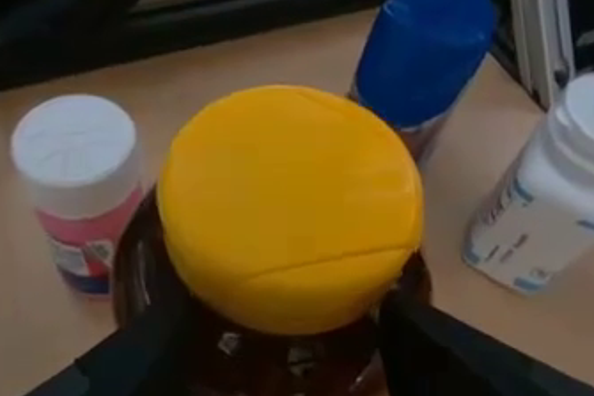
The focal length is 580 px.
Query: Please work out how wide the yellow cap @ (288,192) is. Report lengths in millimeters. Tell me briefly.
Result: 39 mm or so.
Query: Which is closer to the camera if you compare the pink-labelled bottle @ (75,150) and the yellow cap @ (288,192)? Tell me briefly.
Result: Going with the yellow cap.
